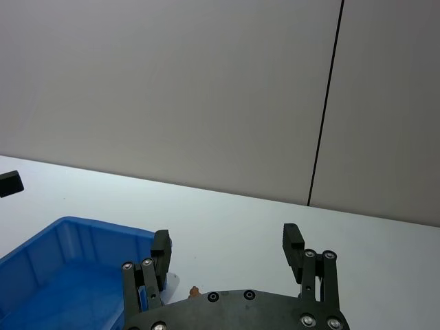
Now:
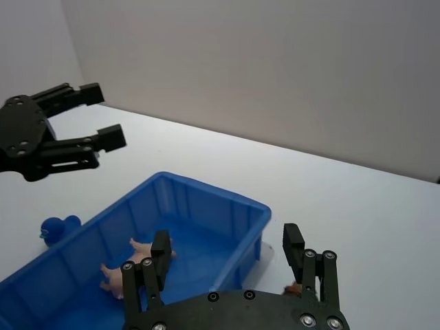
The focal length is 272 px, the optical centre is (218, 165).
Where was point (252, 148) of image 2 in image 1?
[159, 189]
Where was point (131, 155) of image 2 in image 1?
[31, 203]
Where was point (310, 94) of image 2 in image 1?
[205, 140]
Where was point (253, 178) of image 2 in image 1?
[159, 216]
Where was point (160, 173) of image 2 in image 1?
[63, 218]
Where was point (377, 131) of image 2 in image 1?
[259, 168]
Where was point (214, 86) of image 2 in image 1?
[120, 134]
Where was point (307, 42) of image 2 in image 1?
[198, 98]
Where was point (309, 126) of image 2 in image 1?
[207, 166]
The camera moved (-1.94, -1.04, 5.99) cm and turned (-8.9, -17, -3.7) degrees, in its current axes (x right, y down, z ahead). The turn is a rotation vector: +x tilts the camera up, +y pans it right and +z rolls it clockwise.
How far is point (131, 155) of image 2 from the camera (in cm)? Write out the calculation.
Same point in image 1: (31, 203)
Lens distortion: small
Without the rotation = (31, 203) rotated by (8.9, 17, 3.7) degrees = (132, 150)
Shift in y = 150 − 155 = -5 px, too small to triangulate
Depth ≈ 57.4 cm
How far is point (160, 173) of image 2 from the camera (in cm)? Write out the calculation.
Same point in image 1: (63, 218)
Lens distortion: small
Without the rotation = (63, 218) rotated by (8.9, 17, 3.7) degrees = (157, 165)
Shift in y = 165 − 173 = -8 px, too small to triangulate
Depth ≈ 38.3 cm
